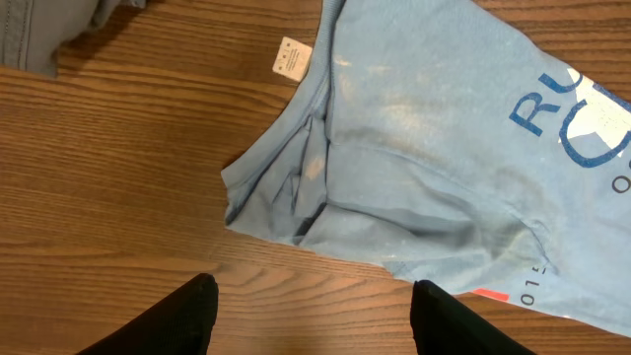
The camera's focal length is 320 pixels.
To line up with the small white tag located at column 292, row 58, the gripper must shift left.
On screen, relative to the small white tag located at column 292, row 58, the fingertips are lower.
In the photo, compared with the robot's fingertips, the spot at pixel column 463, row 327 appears lower.
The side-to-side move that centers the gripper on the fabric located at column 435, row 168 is 9.8 cm to the right.
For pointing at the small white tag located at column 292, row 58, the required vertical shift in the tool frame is up.
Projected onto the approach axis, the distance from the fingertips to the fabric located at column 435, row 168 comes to 17.1 cm.
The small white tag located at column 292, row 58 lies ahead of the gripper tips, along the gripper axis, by 18.4 cm.
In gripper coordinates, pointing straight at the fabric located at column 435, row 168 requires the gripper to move down.
